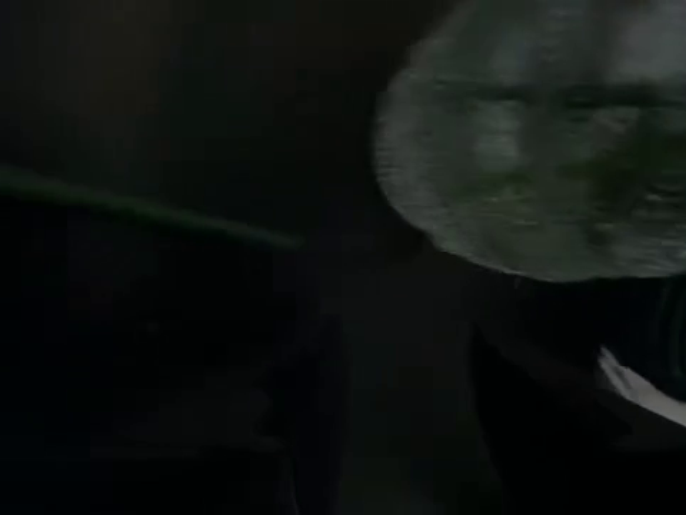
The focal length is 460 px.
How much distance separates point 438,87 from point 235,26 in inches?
1.94

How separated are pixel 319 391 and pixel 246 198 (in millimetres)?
53

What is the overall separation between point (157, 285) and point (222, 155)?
3.2 centimetres

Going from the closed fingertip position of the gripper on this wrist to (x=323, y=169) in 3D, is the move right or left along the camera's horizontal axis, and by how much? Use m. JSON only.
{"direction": "left", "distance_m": 0.021}

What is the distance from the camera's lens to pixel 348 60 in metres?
0.124

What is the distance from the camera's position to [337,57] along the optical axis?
12.2 cm

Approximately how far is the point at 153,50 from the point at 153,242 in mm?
39

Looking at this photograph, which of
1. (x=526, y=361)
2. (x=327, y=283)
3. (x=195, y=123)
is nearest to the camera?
(x=526, y=361)

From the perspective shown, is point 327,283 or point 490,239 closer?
point 490,239

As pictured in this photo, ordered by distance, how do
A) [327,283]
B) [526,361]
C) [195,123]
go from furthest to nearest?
[327,283]
[195,123]
[526,361]

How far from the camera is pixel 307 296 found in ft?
0.395

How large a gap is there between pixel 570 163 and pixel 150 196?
81 mm

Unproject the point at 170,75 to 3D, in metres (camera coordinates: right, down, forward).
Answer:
(-0.036, -0.038, 0.098)

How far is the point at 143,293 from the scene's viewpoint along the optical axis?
0.096 meters

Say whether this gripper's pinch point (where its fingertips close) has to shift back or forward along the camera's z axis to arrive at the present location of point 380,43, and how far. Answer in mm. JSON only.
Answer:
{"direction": "forward", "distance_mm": 22}

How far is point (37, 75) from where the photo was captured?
3.34 inches

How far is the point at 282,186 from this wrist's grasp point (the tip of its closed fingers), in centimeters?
4.8

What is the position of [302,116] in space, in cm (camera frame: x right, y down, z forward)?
(-1.0, -3.5, 11.7)

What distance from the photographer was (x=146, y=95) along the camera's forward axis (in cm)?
9.6

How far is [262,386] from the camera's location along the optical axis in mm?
73

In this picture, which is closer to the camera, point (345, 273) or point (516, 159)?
point (516, 159)

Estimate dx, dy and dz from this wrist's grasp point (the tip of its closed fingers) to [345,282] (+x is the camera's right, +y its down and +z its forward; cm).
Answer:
(-1.5, -1.3, 1.8)

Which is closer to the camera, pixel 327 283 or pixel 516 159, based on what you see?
pixel 516 159

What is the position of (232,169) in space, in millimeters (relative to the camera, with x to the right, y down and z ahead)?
(-25, -20, 106)

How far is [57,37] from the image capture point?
0.283 feet

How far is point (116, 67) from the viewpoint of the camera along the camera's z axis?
0.303 feet
